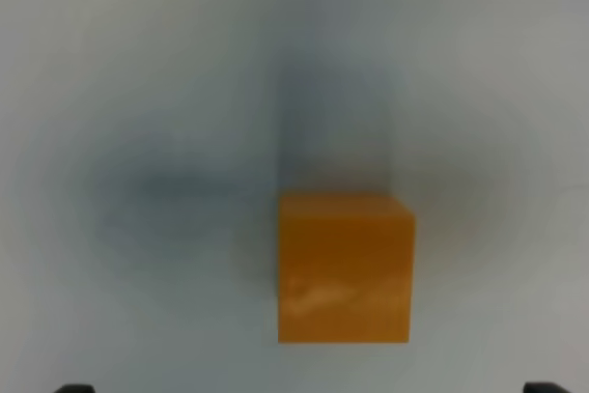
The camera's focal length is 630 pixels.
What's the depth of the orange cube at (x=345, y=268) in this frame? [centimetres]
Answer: 18 centimetres
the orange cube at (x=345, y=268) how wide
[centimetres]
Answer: 4 centimetres
